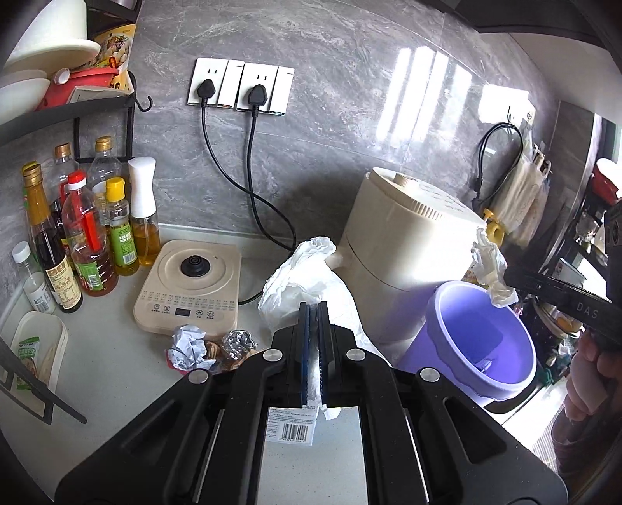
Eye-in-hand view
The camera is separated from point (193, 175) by 16 inches.
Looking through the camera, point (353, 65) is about 13 inches away.
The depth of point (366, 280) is 13 inches.
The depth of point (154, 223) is 15 inches.
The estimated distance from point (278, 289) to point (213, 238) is 16 inches.
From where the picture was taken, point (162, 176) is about 15 inches away.
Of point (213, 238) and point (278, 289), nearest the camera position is point (278, 289).
